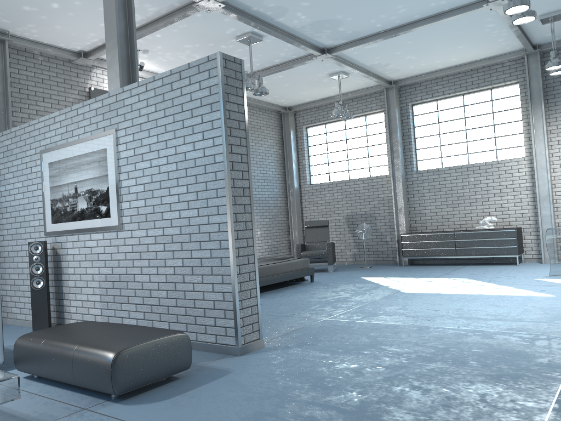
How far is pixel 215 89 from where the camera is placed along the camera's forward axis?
405 cm

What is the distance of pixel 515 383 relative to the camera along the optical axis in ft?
9.42

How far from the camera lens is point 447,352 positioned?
143 inches

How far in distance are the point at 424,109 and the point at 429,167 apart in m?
1.28

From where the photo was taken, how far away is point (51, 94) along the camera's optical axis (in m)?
7.54

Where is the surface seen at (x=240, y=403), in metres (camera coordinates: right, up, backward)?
(-0.24, -1.14, -2.86)

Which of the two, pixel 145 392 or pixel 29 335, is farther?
pixel 29 335

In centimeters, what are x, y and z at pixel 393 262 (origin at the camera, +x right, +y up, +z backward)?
(252, -116, -1089)

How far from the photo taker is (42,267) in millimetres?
5300

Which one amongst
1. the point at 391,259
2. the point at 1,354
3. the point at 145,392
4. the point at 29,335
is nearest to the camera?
the point at 145,392

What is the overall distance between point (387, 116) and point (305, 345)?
24.7 ft

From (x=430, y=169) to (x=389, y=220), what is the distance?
1.44 m

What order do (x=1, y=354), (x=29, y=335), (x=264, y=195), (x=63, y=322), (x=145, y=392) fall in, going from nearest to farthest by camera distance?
1. (x=145, y=392)
2. (x=29, y=335)
3. (x=1, y=354)
4. (x=63, y=322)
5. (x=264, y=195)

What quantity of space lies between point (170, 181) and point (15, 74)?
4.32 m

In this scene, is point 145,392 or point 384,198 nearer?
point 145,392

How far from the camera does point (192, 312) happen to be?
4260 mm

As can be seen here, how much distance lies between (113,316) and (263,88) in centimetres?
423

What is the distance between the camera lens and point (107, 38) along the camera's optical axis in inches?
197

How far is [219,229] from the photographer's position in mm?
4047

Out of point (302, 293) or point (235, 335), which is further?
point (302, 293)

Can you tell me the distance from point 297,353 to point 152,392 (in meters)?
1.21

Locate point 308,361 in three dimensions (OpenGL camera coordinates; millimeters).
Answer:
(207, -1132, -3643)

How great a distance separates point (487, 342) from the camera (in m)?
3.81
